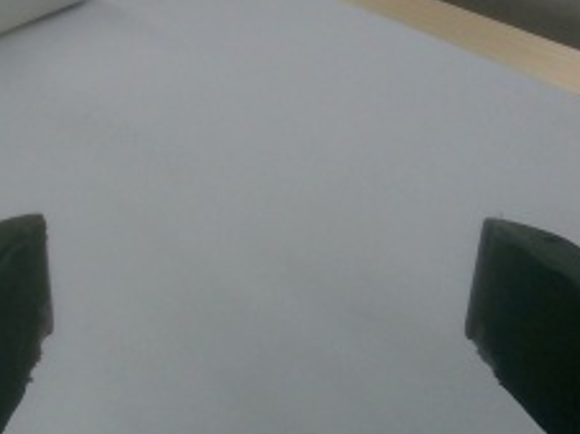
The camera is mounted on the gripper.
Q: Distance from camera: which is greater, the point at <175, 185> or the point at <172, 100>? Use a full sentence.
A: Of the point at <175, 185> and the point at <172, 100>, the more distant from the viewpoint is the point at <172, 100>.
Q: Is the point at <1, 151> or the point at <6, 305> the nearer one? Use a full sentence.
A: For the point at <1, 151> versus the point at <6, 305>, closer to the camera is the point at <6, 305>.
Q: Can you tell me which is farther away, the point at <139, 85> or the point at <532, 264>? Use a full sentence.
A: Comparing the point at <139, 85> with the point at <532, 264>, the object at greater depth is the point at <139, 85>.
Q: What is the depth value of the point at <420, 167> (centimetres)? Roughly is fine. Use a full sentence.
A: Looking through the camera, the point at <420, 167> is about 29 cm away.
Q: How far would I have to move to get from the point at <420, 167> to the point at <1, 151> in a straight line (centimetres)? Roughly is fine. Use a full sentence.
A: A straight line from the point at <420, 167> to the point at <1, 151> would be 22 cm long.
